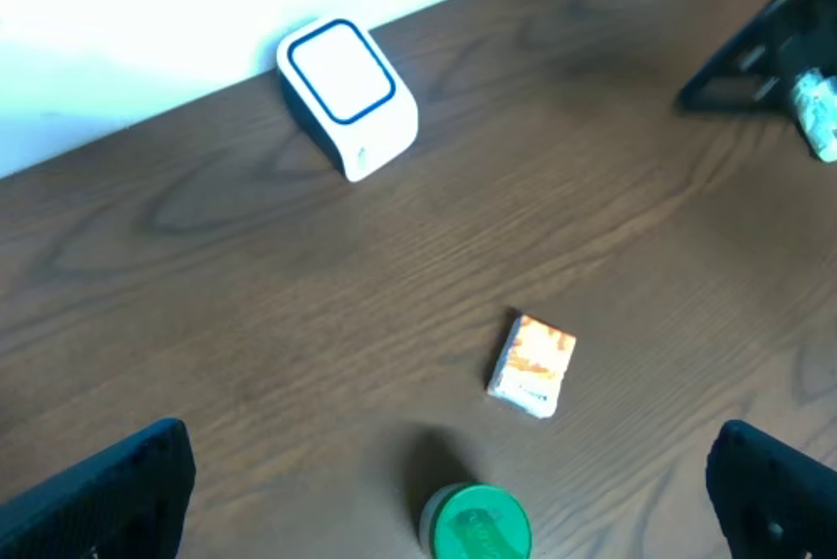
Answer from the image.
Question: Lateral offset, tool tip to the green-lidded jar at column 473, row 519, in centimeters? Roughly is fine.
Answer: 2 cm right, roughly.

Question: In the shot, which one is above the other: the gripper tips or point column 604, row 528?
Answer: The gripper tips appear above point column 604, row 528 in the shot.

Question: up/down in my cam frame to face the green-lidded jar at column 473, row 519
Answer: Nudge it down.

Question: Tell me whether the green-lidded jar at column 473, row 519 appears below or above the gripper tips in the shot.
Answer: The green-lidded jar at column 473, row 519 appears below the gripper tips in the shot.

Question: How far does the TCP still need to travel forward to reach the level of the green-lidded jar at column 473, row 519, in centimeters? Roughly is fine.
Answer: 17 cm.

